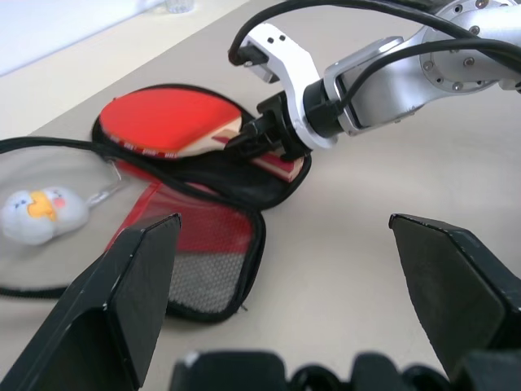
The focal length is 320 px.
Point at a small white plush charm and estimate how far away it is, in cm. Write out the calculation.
Location: (35, 216)
Endpoints: (42, 189), (48, 240)
Size in pixels = √((48 - 42)² + (240 - 189)²) = 51 px
Actual size ≈ 4.3 cm
Depth = focal length × actual size / size in pixels = 320 × 4.3 / 51 = 27.0 cm
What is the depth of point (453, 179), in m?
0.333
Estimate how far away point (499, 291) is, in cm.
6.0
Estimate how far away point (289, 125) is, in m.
0.266
